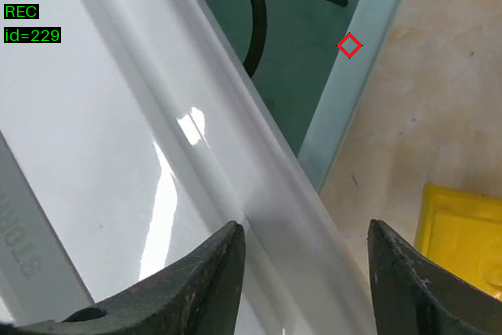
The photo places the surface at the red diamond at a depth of 153 mm.
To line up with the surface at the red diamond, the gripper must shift right.
